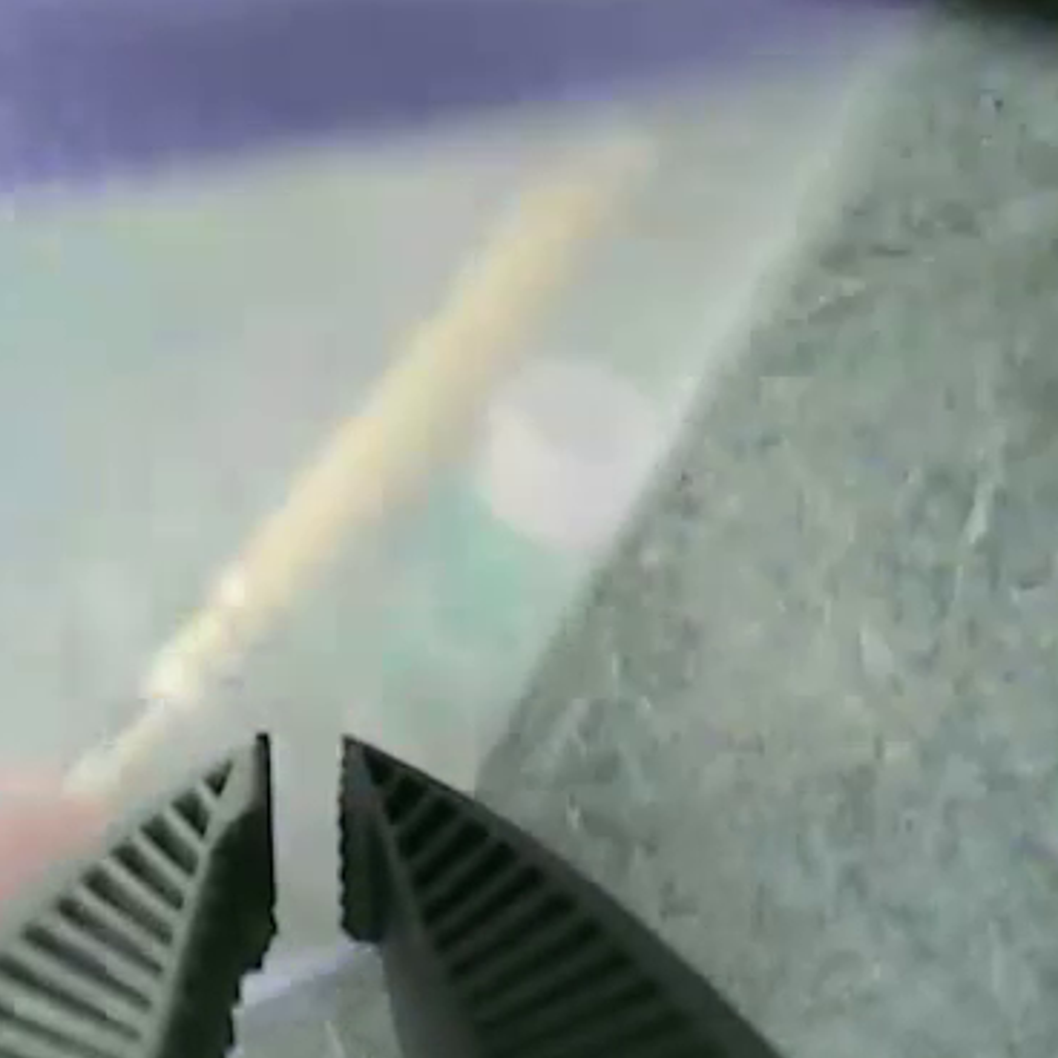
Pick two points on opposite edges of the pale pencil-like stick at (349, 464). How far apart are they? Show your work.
Real size ≈ 2.1 cm
Endpoints: (326, 446), (394, 499)
Size in the image = √((394 - 326)² + (499 - 446)²) = 86 px
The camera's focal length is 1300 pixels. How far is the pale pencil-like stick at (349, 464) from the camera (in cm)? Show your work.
Depth = focal length × real size / size in the image = 1300 × 2.1 / 86 = 31.7 cm
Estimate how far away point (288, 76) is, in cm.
35.3
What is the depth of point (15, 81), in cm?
35.2
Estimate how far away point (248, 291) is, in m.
0.328
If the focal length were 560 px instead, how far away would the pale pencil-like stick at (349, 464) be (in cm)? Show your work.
Depth = focal length × real size / size in the image = 560 × 2.1 / 86 = 13.7 cm
